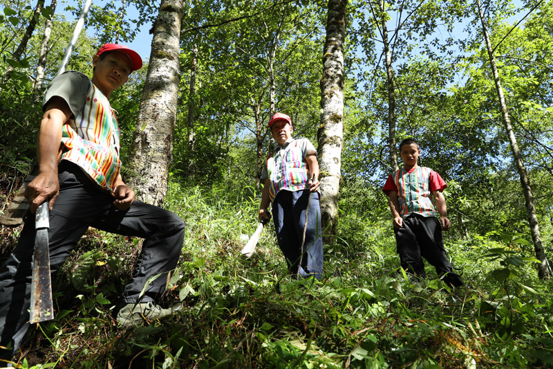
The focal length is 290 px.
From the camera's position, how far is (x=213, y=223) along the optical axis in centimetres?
420

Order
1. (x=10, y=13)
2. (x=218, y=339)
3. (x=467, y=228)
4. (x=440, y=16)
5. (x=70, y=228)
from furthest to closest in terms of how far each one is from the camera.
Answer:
1. (x=467, y=228)
2. (x=440, y=16)
3. (x=10, y=13)
4. (x=70, y=228)
5. (x=218, y=339)

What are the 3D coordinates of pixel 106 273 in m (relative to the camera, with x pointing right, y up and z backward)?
(-1.47, -0.77, -2.48)

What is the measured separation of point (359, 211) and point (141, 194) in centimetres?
1126

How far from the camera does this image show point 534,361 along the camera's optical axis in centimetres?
124

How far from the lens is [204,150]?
29.0 ft

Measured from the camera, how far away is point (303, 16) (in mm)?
11336

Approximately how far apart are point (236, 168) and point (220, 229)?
8.24m

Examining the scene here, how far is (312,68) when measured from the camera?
603 inches

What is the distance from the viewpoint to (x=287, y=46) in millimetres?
15586

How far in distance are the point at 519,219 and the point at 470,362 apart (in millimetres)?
18653

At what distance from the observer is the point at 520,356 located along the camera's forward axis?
129 centimetres

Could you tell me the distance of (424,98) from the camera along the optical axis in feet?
34.9

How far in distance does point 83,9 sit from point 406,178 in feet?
25.1

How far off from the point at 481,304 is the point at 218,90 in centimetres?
1131

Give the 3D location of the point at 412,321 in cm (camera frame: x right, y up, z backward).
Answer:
(74, -75, -157)

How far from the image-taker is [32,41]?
19.0 meters

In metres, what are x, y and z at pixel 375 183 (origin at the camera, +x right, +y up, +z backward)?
(4.43, 0.03, -12.95)

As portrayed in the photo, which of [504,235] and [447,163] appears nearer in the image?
[504,235]

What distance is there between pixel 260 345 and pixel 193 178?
275 inches

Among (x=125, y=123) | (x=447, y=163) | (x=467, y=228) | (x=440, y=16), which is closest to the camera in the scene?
(x=125, y=123)

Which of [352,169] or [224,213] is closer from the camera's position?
[224,213]

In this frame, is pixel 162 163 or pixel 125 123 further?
pixel 125 123
